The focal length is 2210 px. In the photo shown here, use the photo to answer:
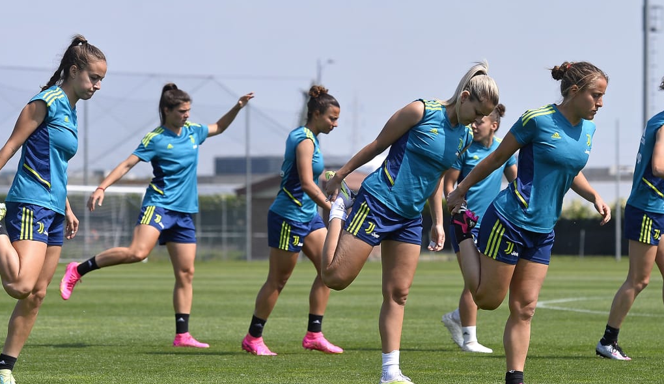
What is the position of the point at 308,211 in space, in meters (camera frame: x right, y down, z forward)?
(-0.20, 0.16, 18.54)

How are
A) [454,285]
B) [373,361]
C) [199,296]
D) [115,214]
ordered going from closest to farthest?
[373,361] < [199,296] < [454,285] < [115,214]

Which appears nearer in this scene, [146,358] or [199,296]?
[146,358]

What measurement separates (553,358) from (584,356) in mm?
375

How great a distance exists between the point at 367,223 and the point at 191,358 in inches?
172

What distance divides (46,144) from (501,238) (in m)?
2.67

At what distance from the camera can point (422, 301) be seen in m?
34.1

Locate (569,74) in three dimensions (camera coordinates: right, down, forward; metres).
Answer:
(1.33, -0.66, 12.35)

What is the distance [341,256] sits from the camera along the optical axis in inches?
520

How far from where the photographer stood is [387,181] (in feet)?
43.5

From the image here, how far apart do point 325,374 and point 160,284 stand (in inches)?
1223

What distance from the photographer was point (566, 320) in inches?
1000

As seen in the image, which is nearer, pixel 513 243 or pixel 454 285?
pixel 513 243

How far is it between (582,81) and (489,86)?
623 millimetres

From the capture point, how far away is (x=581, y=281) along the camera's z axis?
162 ft

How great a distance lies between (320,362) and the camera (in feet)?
54.8

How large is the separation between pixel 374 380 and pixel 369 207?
5.27 feet

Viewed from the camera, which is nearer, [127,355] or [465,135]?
[465,135]

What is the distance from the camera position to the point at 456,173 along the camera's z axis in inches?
743

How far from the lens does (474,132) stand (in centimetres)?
1853

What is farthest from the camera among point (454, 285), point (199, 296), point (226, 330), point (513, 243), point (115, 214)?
point (115, 214)

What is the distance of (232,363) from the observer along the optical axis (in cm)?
1655

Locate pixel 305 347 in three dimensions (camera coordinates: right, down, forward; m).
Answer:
(-0.22, 1.30, 18.54)
